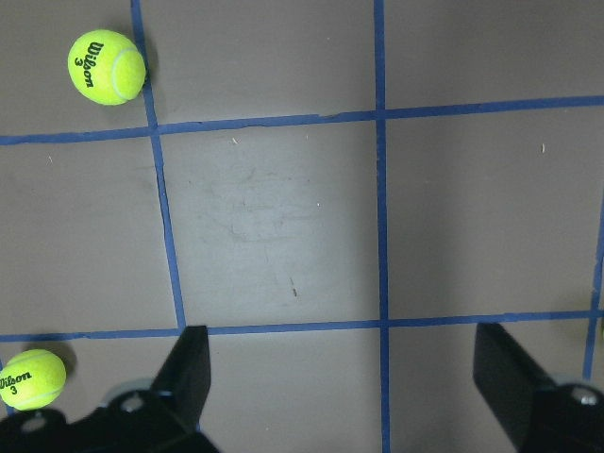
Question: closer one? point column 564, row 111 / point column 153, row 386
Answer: Point column 153, row 386

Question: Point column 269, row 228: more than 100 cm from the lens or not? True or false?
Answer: False

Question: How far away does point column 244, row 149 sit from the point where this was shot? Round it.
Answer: 47 cm

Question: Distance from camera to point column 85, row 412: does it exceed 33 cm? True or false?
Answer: True

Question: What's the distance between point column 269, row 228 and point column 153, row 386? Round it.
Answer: 39 cm

